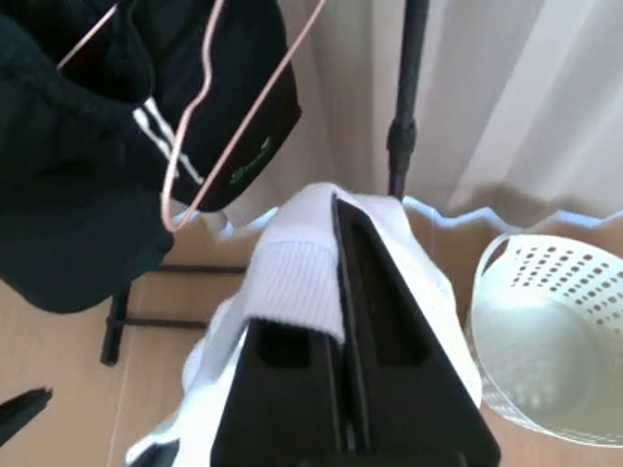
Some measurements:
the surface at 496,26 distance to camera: 75.6 cm.
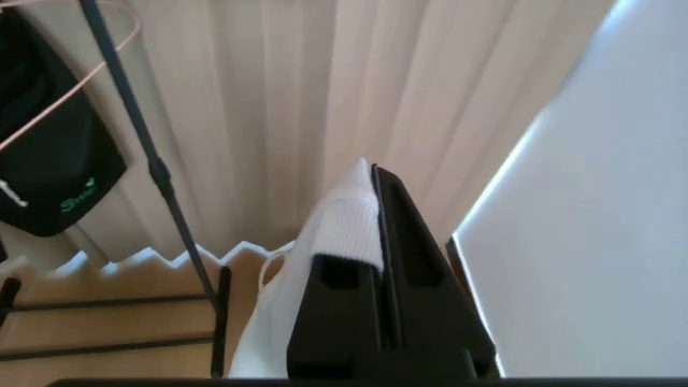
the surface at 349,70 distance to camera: 82.0 cm.
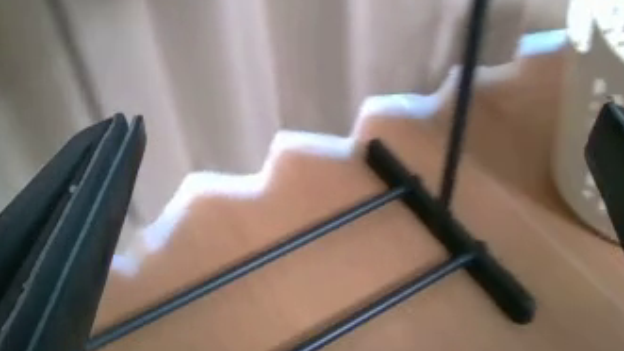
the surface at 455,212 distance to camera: 104.8 cm.
